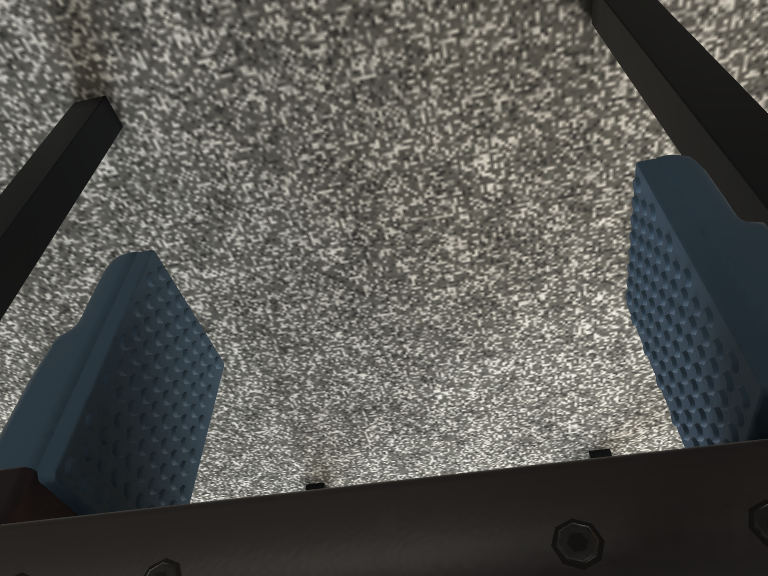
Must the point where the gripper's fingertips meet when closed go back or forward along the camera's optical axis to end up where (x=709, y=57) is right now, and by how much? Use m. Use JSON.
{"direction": "forward", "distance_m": 0.492}

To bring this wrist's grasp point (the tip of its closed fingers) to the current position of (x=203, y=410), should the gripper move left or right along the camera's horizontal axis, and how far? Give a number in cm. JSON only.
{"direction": "left", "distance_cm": 4.3}

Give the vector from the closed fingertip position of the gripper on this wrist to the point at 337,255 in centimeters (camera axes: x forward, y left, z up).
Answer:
(102.5, 9.1, 5.9)

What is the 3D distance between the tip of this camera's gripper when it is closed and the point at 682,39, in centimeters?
67.5

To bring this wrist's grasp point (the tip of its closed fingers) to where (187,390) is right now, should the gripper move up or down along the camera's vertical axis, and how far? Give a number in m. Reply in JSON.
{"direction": "down", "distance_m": 0.024}

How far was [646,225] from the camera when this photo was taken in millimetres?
109

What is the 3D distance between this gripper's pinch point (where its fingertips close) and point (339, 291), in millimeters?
1093

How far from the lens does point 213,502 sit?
0.233 ft

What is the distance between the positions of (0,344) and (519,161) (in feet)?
3.772

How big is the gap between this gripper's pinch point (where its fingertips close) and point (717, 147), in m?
0.492

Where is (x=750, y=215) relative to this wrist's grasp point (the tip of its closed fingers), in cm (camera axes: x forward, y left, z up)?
(34.8, -28.4, 5.4)

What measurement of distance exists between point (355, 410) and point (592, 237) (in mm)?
701

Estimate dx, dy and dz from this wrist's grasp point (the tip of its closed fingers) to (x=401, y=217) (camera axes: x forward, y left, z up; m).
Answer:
(0.965, -0.028, 0.124)

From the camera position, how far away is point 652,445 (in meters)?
1.599

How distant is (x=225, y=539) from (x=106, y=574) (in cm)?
1.4

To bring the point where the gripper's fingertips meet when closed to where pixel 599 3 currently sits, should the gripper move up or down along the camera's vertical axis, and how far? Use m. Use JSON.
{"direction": "up", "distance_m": 0.373}

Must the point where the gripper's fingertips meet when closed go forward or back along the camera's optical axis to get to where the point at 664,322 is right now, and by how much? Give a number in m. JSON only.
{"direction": "back", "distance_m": 0.024}

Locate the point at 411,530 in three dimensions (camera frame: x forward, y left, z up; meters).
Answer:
(0.063, -0.003, -0.025)

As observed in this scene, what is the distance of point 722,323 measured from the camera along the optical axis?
0.083 metres

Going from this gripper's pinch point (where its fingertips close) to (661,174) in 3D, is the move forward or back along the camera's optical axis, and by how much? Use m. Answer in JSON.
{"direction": "back", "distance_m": 0.025}
